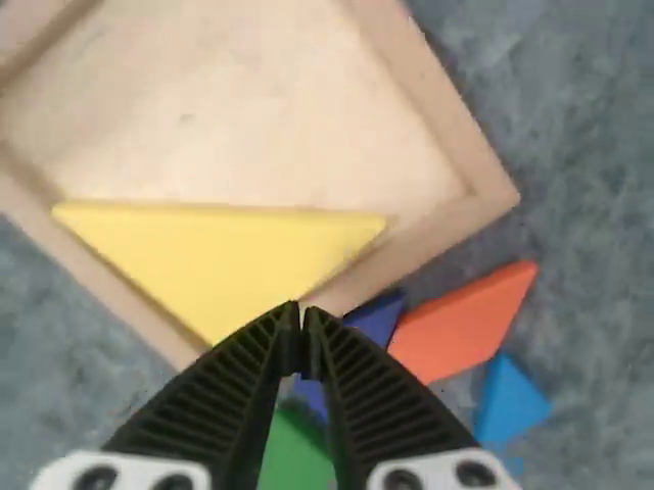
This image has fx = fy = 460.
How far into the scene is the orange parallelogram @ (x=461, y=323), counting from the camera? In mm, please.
149
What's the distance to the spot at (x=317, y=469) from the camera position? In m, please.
0.170
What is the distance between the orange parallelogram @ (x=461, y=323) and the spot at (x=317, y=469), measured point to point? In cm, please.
7.7
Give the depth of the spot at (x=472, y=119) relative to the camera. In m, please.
0.125
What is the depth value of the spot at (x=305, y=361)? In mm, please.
121
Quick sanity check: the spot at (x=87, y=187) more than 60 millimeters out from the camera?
yes
